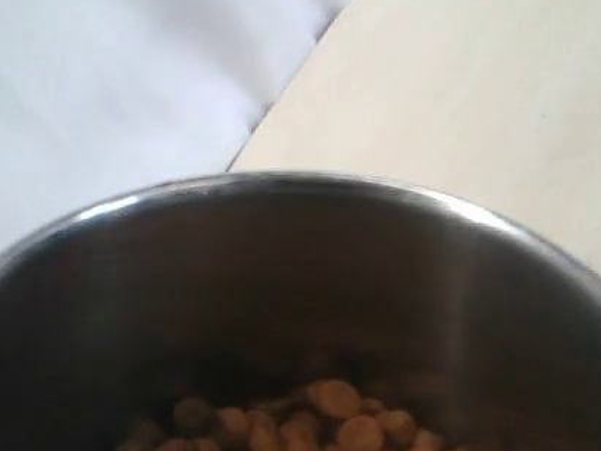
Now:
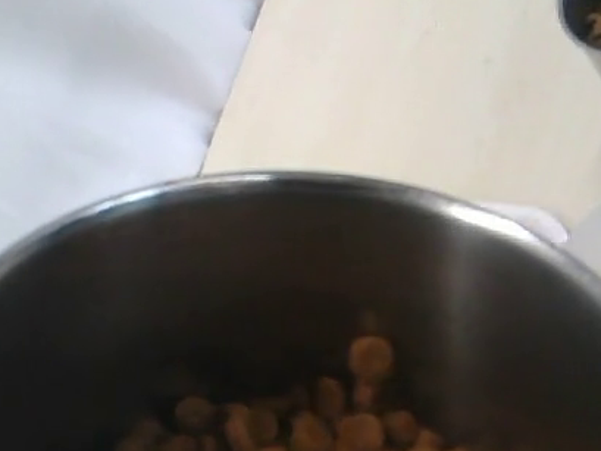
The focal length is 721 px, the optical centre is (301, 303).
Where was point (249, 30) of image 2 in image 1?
[315, 39]
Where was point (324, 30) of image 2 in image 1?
[389, 55]
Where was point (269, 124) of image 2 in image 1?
[318, 125]
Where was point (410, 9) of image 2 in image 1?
[477, 56]
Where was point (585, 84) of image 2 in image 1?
out of view
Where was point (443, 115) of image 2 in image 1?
[491, 152]
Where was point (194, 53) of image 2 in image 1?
[262, 45]
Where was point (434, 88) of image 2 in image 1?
[487, 128]
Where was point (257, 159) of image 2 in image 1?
[300, 154]
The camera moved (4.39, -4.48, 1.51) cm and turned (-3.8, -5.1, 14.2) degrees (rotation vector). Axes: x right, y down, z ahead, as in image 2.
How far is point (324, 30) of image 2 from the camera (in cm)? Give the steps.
Match in image 1: (389, 55)
Lens distortion: small
With the camera's turn undone = (389, 55) rotated by (3.8, 5.1, -14.2) degrees = (385, -25)
Shift in x = 385 - 324 = 61 px
Pixels from centre = 385 - 301 = 84 px
Depth = (focal length * move right - pixels from centre * move ahead) / shift = (721 * 4.39 - 84 * 1.51) / 61 = (3165.19 - 126.84) / 61 = 3038.35 / 61 = 49.8 cm
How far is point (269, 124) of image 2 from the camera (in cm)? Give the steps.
Match in image 1: (318, 125)
Lens distortion: small
With the camera's turn undone = (318, 125) rotated by (3.8, 5.1, -14.2) degrees = (331, 66)
Shift in x = 331 - 269 = 62 px
Pixels from centre = 331 - 301 = 30 px
Depth = (focal length * move right - pixels from centre * move ahead) / shift = (721 * 4.39 - 30 * 1.51) / 62 = (3165.19 - 45.3) / 62 = 3119.89 / 62 = 50.3 cm
